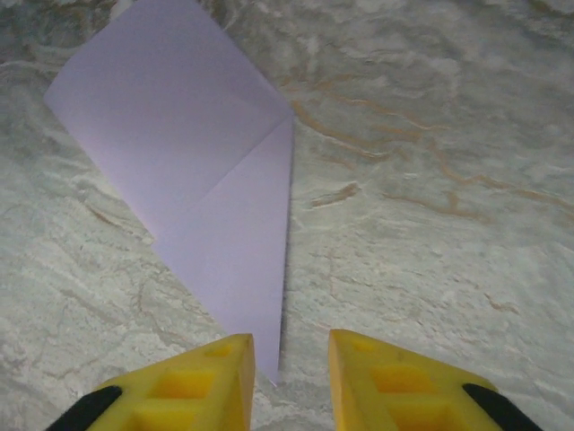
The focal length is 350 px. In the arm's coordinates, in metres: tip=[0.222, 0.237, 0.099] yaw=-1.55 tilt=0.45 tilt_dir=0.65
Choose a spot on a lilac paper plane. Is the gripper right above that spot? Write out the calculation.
Lilac paper plane: at (164, 103)
Spot straight below the gripper: (337, 273)
Offset right in the picture ≈ -0.091 m
Offset up in the picture ≈ 0.089 m
Picture right, in the arm's axes = (cos(yaw), sin(yaw)) = (cos(-1.55), sin(-1.55)) = (0.021, -1.000)
Picture up, in the arm's axes = (-sin(yaw), cos(yaw)) = (1.000, 0.021)
Move = offset right · picture right + offset up · picture up = -0.091 · (0.021, -1.000) + 0.089 · (1.000, 0.021) = (0.087, 0.093) m
New position = tip + move = (0.222, 0.237) + (0.087, 0.093) = (0.309, 0.330) m
Distance to move = √(0.087² + 0.093²) = 0.127 m
Lined up (within 0.02 m)? 0.127 ≥ 0.02, so no
